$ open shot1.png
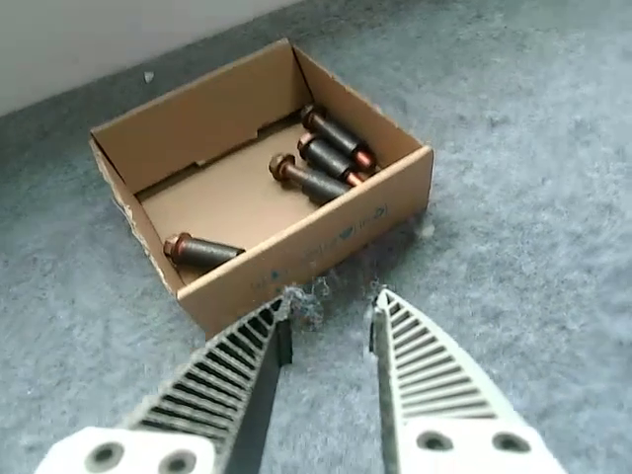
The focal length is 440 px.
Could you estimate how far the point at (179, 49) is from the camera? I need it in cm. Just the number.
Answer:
43.3
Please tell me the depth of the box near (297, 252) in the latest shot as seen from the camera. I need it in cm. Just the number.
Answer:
22.7
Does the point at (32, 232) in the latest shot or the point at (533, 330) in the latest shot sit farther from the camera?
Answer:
point at (32, 232) in the latest shot
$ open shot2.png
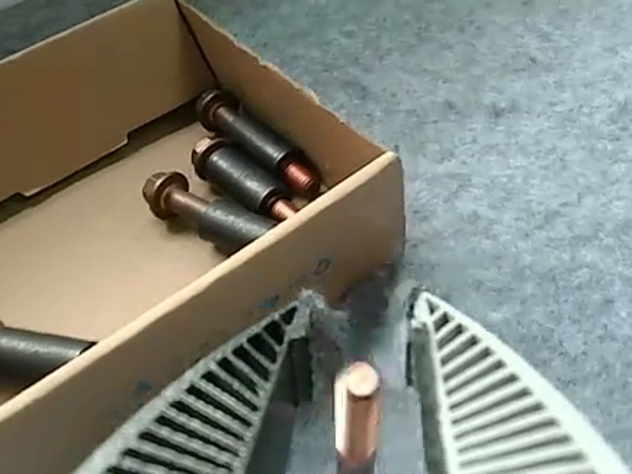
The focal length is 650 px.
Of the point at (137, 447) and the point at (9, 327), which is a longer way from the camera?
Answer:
point at (9, 327)
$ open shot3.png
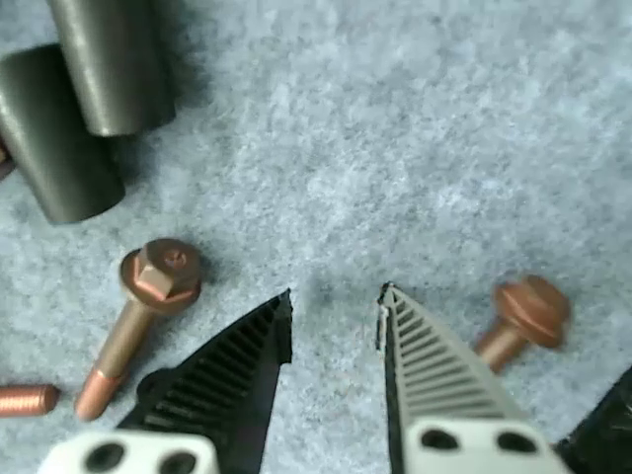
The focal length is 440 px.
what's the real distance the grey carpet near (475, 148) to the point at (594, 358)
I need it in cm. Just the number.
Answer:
8.2
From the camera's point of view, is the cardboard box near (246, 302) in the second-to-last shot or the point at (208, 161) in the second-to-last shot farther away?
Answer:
point at (208, 161) in the second-to-last shot
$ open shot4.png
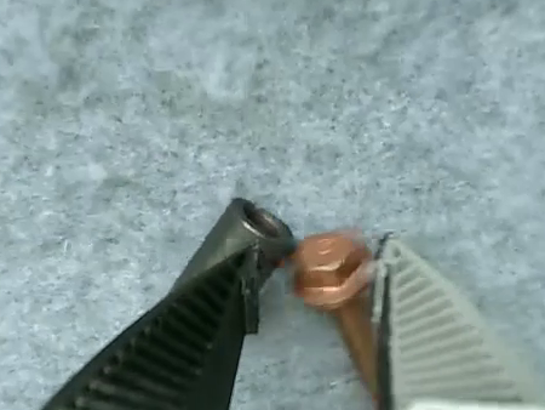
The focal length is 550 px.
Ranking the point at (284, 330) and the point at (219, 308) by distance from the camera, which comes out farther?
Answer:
point at (284, 330)
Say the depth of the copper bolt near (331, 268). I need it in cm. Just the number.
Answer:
11.9
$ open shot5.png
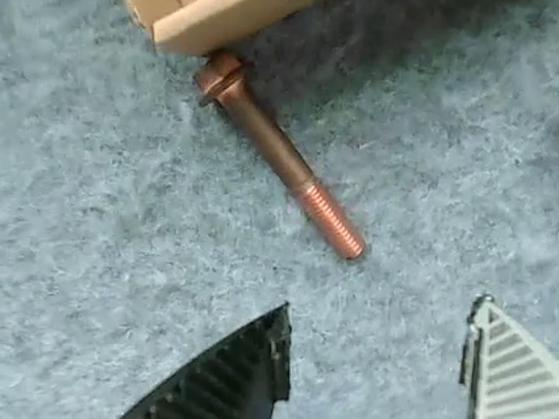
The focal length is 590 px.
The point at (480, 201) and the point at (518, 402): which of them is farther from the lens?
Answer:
point at (480, 201)
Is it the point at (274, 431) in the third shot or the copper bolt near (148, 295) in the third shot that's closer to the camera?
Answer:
copper bolt near (148, 295) in the third shot
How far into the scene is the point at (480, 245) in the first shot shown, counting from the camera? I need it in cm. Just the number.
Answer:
25.2
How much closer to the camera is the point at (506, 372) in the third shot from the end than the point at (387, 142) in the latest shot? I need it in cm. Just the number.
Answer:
4.7
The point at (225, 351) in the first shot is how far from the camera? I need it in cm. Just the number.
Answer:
10.6
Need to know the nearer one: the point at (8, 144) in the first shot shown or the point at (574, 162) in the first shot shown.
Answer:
point at (574, 162) in the first shot shown
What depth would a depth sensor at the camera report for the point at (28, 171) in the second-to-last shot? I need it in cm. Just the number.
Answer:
11.2
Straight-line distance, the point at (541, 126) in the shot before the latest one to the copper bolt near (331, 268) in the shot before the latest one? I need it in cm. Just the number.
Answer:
5.1
